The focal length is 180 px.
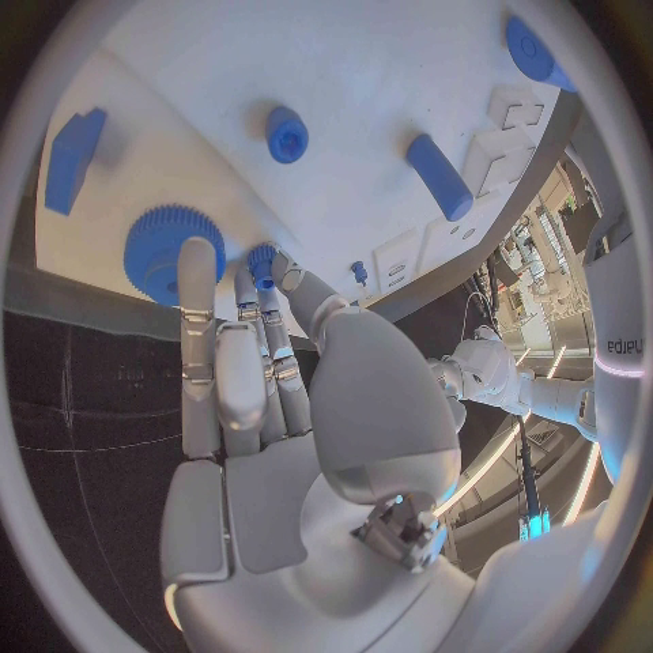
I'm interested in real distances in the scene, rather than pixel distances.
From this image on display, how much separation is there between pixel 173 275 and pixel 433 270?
38.0cm

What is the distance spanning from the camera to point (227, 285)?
141 mm

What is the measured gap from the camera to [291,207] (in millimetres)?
89

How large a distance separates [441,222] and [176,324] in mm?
295

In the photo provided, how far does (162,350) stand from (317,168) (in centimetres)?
74.4

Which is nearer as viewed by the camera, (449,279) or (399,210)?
(399,210)

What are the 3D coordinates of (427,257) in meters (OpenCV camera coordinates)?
(0.152, -0.077, 0.227)

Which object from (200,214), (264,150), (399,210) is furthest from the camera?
(399,210)

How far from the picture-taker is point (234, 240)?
0.106m

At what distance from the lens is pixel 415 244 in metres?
0.190

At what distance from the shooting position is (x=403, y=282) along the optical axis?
11.23 inches

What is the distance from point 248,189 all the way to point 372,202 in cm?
7.7

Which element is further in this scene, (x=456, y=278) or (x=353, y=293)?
(x=456, y=278)

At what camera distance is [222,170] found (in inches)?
2.61

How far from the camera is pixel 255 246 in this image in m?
0.119

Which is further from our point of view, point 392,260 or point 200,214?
point 392,260

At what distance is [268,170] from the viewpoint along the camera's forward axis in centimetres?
6.7

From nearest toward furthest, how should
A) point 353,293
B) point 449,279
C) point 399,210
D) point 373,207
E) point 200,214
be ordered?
point 200,214 → point 373,207 → point 399,210 → point 353,293 → point 449,279

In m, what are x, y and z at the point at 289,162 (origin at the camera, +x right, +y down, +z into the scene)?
(-0.011, -0.045, 0.053)

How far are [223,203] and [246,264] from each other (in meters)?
0.048

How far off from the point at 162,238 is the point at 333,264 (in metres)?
0.144

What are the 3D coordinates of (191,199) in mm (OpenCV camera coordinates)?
(-65, -51, 70)

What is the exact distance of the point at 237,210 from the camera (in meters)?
0.089
